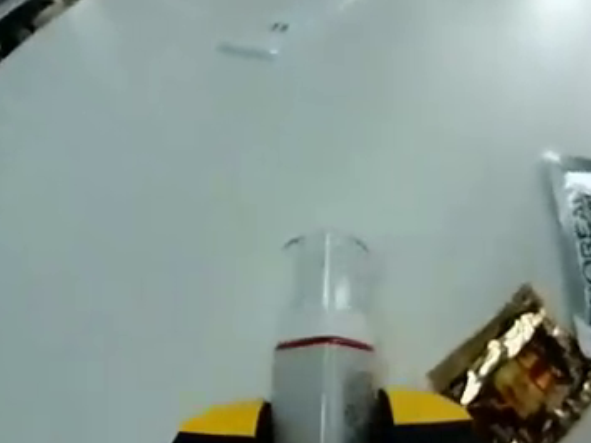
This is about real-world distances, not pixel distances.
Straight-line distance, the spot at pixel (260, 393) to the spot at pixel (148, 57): 29.4 cm.
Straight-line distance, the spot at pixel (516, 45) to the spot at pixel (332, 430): 30.6 cm.
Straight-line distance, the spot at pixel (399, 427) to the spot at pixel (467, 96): 19.8 cm.
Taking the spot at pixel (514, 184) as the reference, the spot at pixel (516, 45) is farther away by 7.2 cm.
